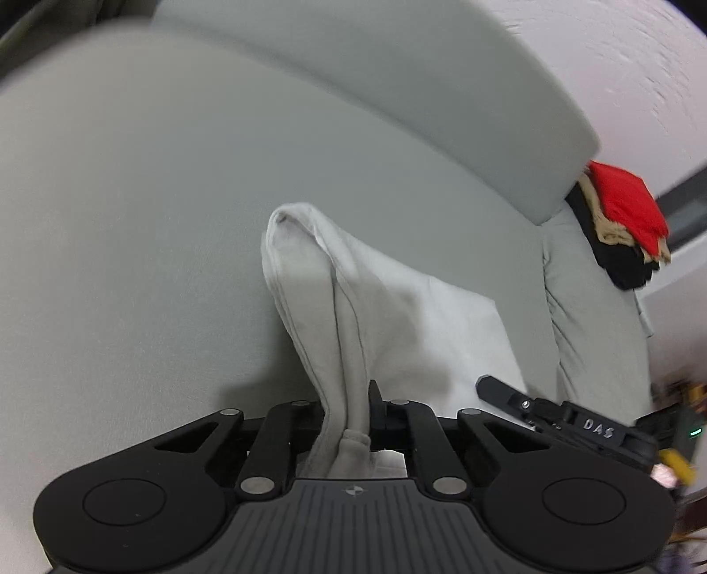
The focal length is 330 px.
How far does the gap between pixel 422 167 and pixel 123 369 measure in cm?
40.4

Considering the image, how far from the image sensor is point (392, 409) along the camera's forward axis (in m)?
0.106

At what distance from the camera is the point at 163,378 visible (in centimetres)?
14.6

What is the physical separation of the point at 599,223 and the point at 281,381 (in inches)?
25.49

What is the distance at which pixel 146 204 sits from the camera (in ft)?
0.596

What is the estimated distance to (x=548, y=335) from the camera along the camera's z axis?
41.0 cm

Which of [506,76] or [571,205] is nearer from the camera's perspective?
[506,76]

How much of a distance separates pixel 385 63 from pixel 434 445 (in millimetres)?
488

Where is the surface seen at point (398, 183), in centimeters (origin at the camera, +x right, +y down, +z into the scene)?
(5.0, -14.0, 35.2)

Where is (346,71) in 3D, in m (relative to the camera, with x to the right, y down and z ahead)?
(-0.012, -0.336, 0.379)

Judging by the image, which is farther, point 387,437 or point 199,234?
point 199,234

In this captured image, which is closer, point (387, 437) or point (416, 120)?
point (387, 437)

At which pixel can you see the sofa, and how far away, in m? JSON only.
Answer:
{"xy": [132, 220], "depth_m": 0.172}

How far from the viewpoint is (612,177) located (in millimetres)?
492

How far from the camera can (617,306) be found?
46.7 cm

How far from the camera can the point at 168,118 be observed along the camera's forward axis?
220 millimetres

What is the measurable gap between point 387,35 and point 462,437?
49.5 cm

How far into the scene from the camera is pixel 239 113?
26.8 cm
